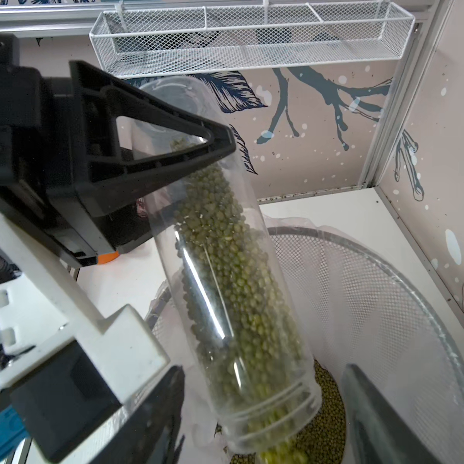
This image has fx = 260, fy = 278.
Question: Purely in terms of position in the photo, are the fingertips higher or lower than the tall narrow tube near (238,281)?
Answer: lower

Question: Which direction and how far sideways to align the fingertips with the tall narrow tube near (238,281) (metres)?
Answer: left 0.012 metres

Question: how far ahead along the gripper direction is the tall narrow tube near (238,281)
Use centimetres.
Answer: 4.2 centimetres

